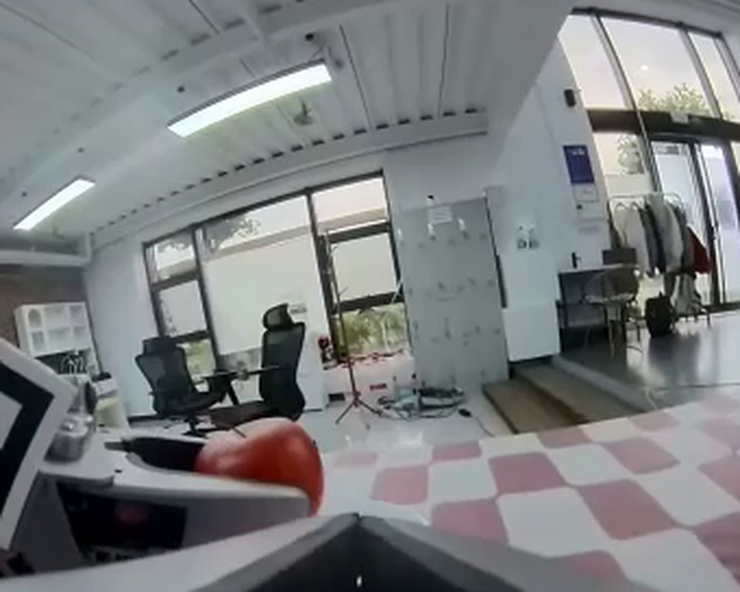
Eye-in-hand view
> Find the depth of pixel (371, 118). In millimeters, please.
3212 mm.
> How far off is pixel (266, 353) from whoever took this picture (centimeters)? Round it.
234 cm.
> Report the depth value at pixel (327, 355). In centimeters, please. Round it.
366 cm.
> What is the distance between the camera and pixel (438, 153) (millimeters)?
3434 mm.
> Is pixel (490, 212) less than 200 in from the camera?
Yes.
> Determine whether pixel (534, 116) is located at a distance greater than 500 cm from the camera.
No.
